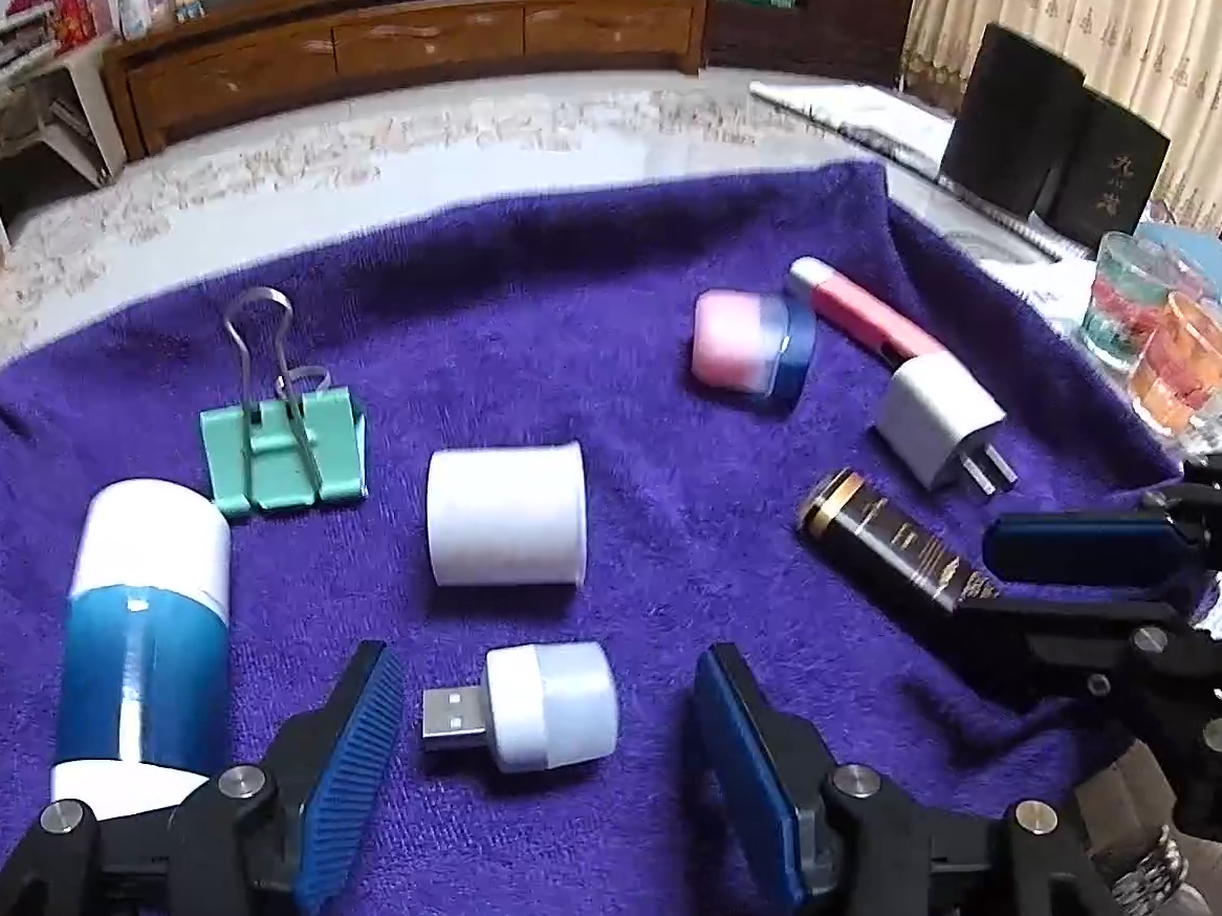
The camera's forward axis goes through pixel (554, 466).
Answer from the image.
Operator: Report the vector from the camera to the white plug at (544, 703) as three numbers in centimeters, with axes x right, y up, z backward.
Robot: (-0.1, -3.4, -10.3)
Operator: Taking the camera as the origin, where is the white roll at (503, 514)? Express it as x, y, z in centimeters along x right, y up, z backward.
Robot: (-0.9, -0.4, -12.2)
